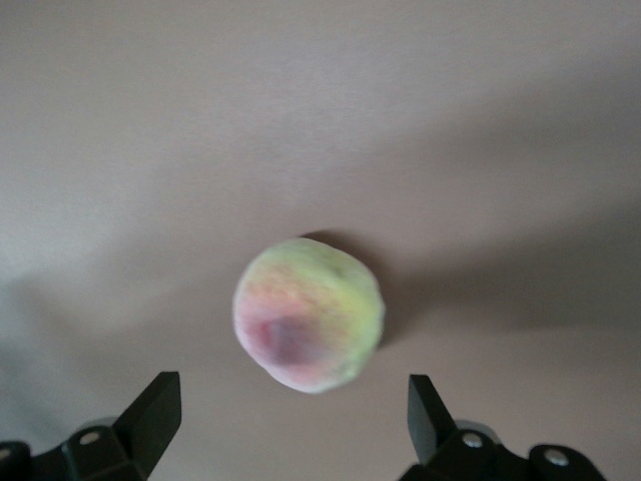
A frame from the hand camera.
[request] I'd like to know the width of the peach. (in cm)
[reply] About 7.4 centimetres
